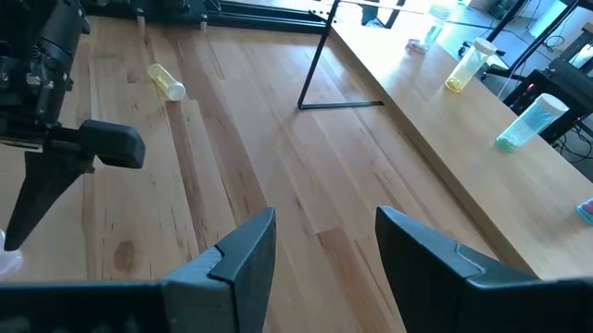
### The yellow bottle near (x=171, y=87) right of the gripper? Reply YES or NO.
NO

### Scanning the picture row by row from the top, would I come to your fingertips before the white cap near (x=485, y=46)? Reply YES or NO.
NO

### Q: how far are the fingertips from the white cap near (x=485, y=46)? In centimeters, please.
35.7 cm

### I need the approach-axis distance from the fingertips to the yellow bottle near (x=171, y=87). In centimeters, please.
33.7 cm

